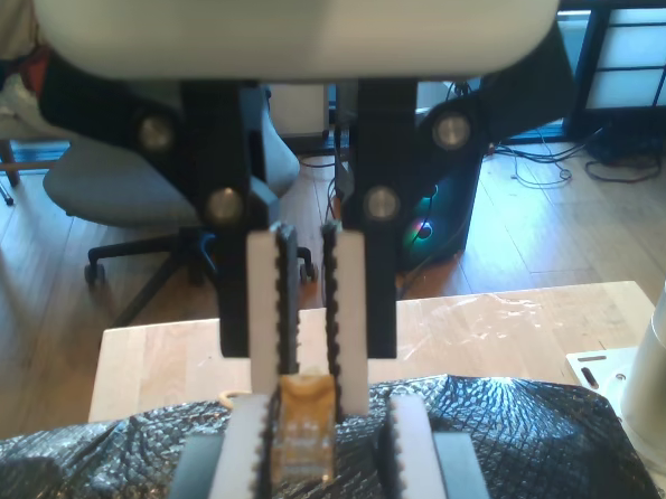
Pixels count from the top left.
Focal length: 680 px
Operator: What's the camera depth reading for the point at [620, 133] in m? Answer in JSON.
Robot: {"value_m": 2.61}
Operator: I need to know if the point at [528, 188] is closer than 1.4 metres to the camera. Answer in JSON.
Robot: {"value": false}
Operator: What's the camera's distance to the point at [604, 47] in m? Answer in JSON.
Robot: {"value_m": 2.42}
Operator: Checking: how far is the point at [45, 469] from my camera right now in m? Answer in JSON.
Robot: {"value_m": 0.49}
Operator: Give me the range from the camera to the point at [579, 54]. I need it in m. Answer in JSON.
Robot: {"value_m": 2.47}
